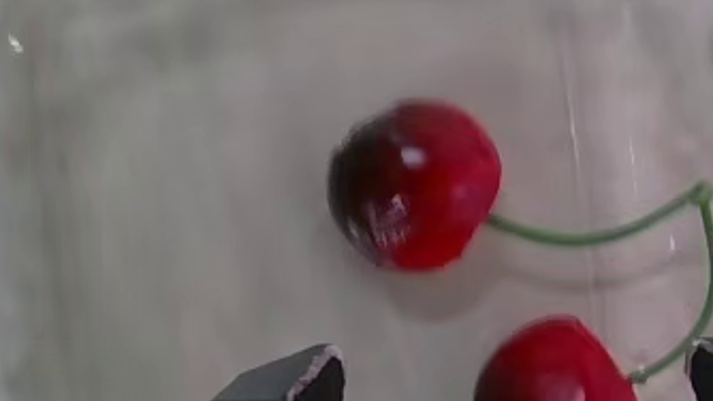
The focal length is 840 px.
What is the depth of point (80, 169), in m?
0.160
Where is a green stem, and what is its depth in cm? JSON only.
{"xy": [545, 235], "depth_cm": 17.1}
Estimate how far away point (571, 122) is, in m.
0.172
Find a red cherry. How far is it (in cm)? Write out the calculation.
Position in the image: (413, 193)
Edges: (354, 245), (478, 121)
Apparent size = √((478 − 354)² + (245 − 121)²) = 175 px
Real size ≈ 3.3 cm
Depth = focal length × real size ÷ apparent size = 840 × 3.3 ÷ 175 = 15.8 cm
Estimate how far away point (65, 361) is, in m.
0.159
